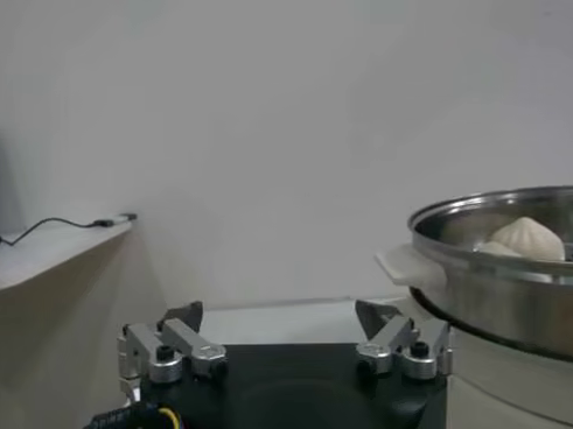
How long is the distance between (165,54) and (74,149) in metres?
0.263

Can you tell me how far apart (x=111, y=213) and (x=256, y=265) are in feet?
1.021

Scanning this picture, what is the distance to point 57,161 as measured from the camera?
740mm

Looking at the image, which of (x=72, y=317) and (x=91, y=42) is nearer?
(x=91, y=42)

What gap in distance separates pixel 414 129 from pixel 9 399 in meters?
1.071

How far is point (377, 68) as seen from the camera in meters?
0.670

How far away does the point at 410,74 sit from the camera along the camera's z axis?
0.668 meters

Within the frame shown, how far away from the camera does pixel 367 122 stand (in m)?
0.689

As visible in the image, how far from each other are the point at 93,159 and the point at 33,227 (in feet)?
0.600

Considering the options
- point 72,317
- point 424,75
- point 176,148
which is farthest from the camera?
point 72,317

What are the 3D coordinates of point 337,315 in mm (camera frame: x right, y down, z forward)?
(91, 181, 693)

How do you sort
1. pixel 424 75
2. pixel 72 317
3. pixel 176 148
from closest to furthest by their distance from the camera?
pixel 424 75, pixel 176 148, pixel 72 317

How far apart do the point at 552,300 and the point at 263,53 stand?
578 mm

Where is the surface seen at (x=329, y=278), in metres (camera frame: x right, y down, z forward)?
(0.082, 0.123, 0.750)

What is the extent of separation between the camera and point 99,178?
0.741 m

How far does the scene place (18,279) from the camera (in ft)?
1.518

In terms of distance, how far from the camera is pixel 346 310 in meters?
0.705

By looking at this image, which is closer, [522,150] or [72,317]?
[522,150]

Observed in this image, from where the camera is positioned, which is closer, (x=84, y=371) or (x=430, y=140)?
(x=430, y=140)

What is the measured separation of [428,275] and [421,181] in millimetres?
400

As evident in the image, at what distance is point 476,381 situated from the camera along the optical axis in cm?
33.3

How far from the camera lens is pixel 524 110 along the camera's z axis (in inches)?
26.26

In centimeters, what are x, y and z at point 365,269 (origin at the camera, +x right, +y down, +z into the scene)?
(15.0, 10.6, 74.3)
